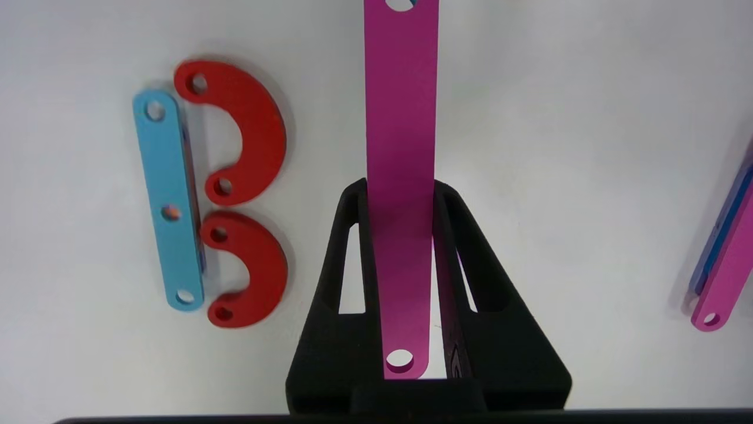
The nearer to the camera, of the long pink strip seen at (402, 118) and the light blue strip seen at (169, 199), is the long pink strip.
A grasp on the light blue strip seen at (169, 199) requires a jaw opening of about 2 cm.
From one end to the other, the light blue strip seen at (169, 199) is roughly 12 cm.
